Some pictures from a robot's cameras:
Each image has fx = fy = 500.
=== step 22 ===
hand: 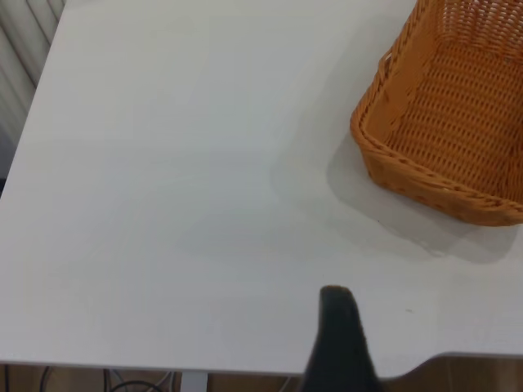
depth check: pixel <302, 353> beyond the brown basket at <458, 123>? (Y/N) N
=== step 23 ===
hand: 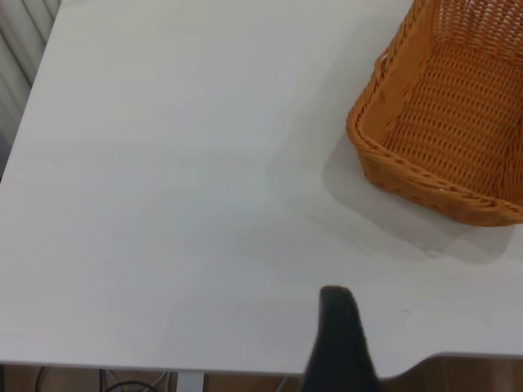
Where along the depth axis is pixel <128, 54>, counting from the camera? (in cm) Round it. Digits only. 62
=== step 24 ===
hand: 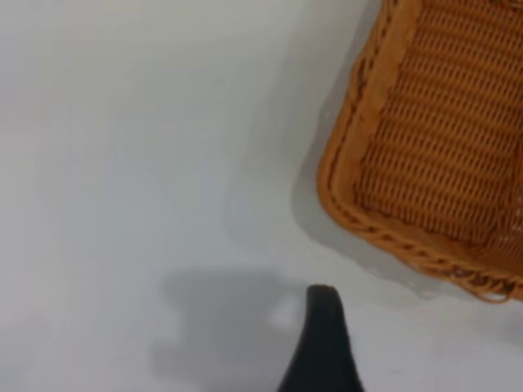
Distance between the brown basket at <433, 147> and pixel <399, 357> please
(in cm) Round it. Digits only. 18
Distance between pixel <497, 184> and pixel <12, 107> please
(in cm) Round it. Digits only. 43
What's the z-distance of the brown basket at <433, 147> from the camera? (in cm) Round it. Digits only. 44
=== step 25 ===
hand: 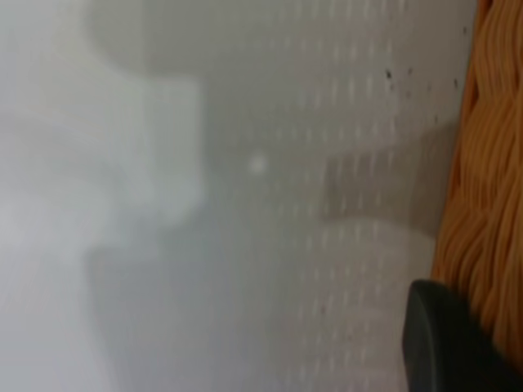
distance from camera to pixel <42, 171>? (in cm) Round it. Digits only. 16
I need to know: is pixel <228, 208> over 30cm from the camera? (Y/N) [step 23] Y
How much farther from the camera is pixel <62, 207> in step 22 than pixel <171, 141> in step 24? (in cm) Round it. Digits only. 7
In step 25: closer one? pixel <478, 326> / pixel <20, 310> pixel <478, 326>
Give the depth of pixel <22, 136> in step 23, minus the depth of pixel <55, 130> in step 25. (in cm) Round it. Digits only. 40
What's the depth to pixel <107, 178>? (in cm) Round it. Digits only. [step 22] 54
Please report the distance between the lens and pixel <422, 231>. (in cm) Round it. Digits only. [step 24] 41
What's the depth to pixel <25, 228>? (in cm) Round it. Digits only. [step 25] 17
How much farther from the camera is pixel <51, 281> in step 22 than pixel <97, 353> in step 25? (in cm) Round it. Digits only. 31
